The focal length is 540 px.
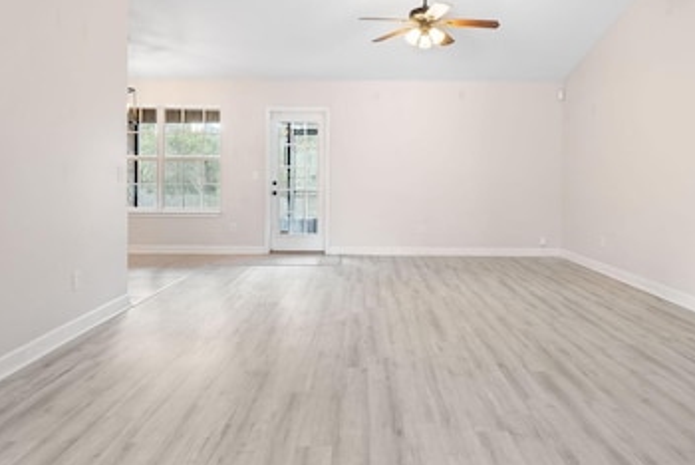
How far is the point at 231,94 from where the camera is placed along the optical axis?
7.88 m

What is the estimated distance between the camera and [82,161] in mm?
3812

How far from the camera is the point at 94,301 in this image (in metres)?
4.08

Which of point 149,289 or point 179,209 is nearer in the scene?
point 149,289

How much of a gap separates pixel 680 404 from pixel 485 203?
17.6 ft

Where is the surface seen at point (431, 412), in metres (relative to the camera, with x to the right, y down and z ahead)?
(0.39, 0.80, 2.56)

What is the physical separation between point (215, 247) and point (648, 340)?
19.5 feet

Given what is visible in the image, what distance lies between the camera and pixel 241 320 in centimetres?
426

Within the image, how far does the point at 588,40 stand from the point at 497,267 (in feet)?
9.93

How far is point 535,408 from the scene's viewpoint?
2592mm

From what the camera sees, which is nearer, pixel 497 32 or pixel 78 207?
pixel 78 207

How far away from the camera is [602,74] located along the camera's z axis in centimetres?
628

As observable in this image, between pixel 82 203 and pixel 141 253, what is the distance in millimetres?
4384

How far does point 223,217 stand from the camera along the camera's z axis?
8.03 metres

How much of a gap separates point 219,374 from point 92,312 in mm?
1486

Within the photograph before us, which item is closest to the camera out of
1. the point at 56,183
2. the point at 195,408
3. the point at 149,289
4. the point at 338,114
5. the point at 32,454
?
the point at 32,454

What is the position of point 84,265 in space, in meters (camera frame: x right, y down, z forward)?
(-1.84, 0.21, 3.91)

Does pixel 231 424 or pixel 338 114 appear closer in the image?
pixel 231 424

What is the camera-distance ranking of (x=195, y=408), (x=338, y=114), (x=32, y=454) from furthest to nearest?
(x=338, y=114) → (x=195, y=408) → (x=32, y=454)

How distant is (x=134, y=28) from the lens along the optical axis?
251 inches

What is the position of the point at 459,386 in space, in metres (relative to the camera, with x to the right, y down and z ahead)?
(0.59, 0.78, 2.88)

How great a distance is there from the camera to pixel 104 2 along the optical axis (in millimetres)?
3958

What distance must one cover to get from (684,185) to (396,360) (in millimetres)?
3156
